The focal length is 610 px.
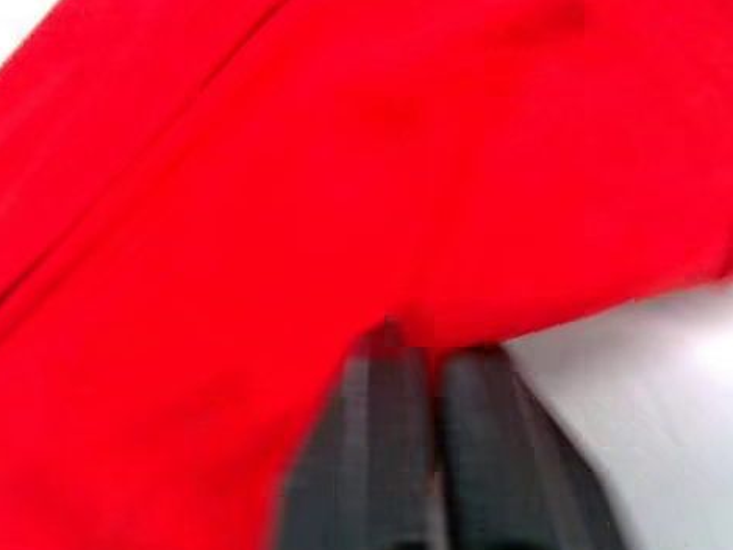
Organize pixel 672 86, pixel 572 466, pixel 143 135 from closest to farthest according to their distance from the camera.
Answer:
pixel 572 466 < pixel 672 86 < pixel 143 135

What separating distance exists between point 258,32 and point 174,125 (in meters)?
0.03

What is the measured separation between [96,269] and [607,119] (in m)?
0.10

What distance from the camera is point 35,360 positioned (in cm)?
13.0

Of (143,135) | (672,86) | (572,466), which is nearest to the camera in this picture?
(572,466)

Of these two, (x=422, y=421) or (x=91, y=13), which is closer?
(x=422, y=421)

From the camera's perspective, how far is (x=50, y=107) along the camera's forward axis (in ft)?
0.47

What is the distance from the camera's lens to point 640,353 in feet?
0.32

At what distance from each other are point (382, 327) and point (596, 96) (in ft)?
0.17

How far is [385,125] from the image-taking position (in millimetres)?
113

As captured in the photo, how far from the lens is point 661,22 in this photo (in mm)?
99

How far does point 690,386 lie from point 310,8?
0.10 meters

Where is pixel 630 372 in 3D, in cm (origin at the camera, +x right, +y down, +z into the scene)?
(4.2, 1.6, 9.6)

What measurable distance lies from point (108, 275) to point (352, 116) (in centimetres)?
6.0

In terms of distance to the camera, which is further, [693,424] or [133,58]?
[133,58]

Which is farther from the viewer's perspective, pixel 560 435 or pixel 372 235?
pixel 372 235

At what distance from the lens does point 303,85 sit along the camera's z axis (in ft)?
0.41

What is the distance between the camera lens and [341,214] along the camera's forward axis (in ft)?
0.36

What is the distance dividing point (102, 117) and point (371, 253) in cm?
7.7

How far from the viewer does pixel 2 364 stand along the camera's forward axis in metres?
0.13

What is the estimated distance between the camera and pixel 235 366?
0.11 m

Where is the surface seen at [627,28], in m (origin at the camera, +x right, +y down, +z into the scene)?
(0.044, -0.041, 0.100)

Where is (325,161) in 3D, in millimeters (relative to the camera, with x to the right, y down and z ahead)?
(-8, -21, 116)
